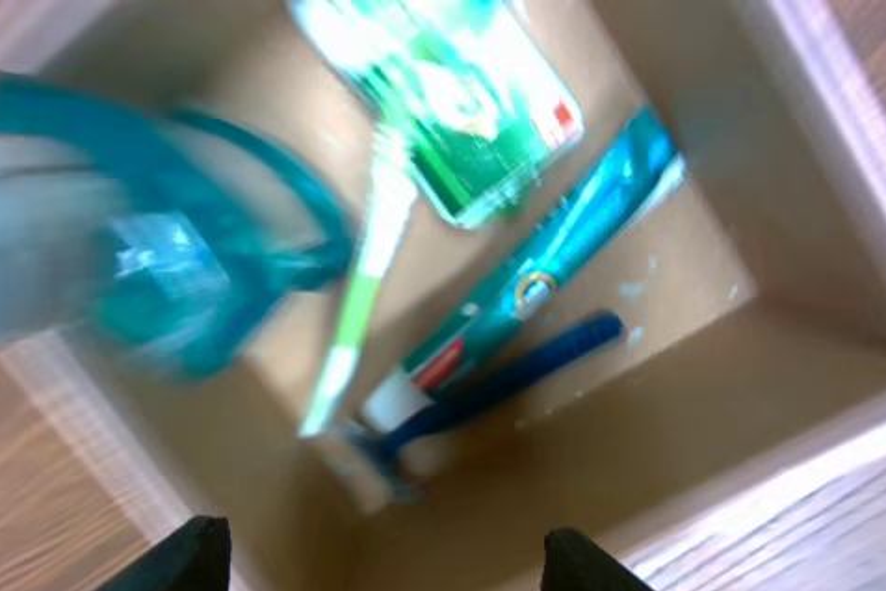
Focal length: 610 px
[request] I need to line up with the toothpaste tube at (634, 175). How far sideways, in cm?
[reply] From here, 8.9 centimetres to the right.
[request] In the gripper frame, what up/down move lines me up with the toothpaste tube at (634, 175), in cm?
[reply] Move 3.0 centimetres up.
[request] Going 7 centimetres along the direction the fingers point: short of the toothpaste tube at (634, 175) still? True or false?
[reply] True
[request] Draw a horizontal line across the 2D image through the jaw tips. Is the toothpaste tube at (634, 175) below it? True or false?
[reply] False.
